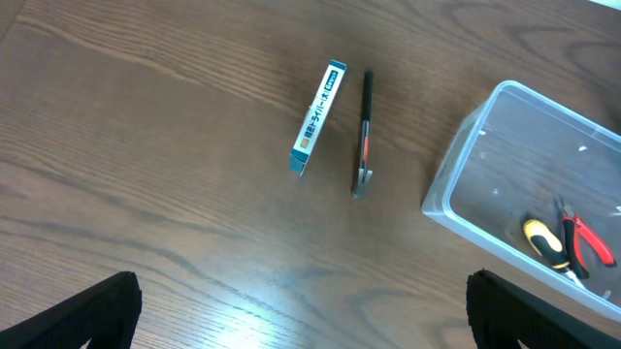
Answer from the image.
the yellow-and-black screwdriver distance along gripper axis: 26 centimeters
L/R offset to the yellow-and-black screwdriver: Right: 31 centimeters
